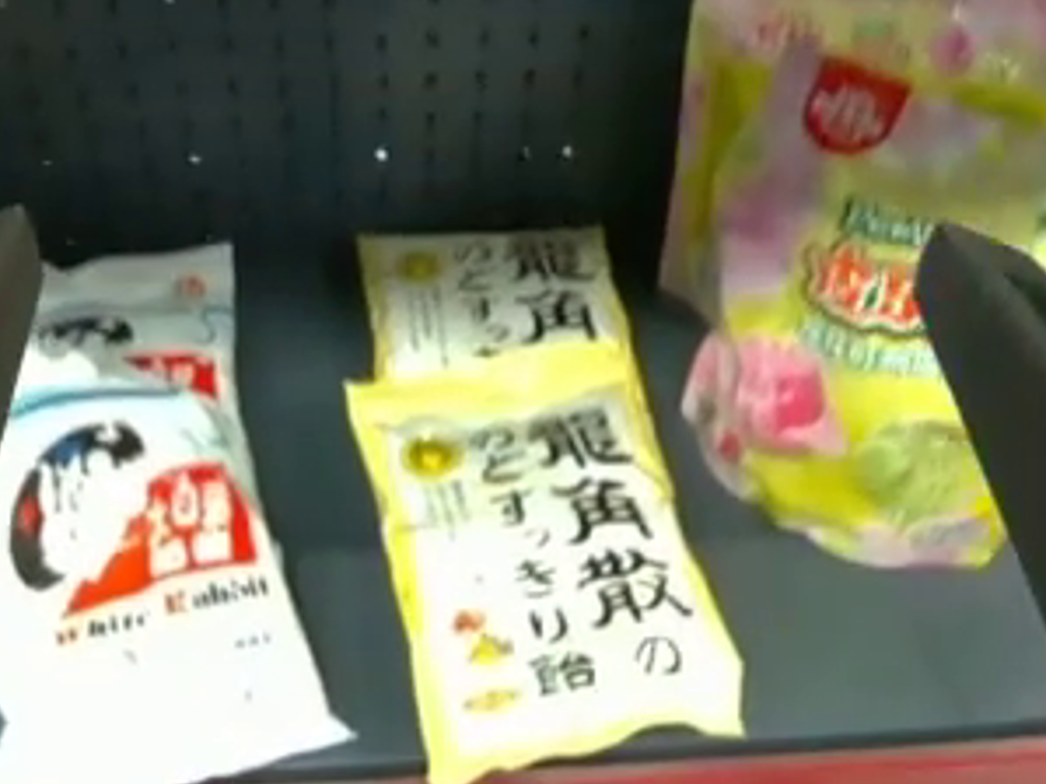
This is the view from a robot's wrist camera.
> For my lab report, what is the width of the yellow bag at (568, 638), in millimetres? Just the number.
113
